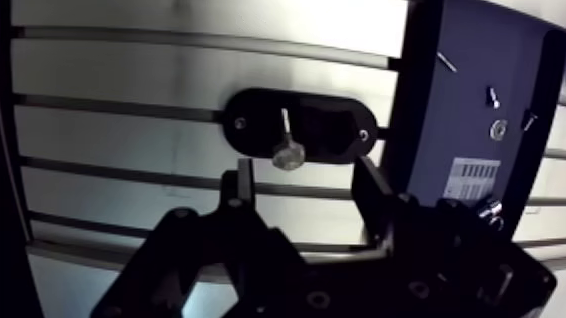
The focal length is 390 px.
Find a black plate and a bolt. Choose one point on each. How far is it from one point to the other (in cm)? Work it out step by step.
Black plate: pixel (336, 133), depth ≈ 24.5 cm
Bolt: pixel (288, 143), depth ≈ 20.7 cm
Offset across the image ≈ 3.7 cm
Depth offset = 24.5 - 20.7 = 3.8 cm
Total distance = √(offset across the image² + depth offset²) = √(3.7² + 3.8²) = 5.3 cm
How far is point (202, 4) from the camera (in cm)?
22.9
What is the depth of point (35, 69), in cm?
24.2
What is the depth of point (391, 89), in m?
0.248
